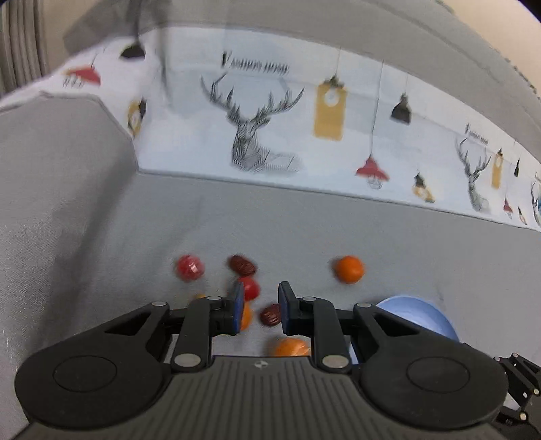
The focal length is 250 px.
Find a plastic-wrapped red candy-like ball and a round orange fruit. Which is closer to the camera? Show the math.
Plastic-wrapped red candy-like ball: pixel (188, 268), depth ≈ 26.1 cm
Round orange fruit: pixel (348, 268), depth ≈ 31.1 cm
Compare the depths: 26.1 < 31.1
Closer: plastic-wrapped red candy-like ball
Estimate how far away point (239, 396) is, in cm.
4.8
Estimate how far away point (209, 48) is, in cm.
36.1
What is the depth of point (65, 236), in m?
0.176
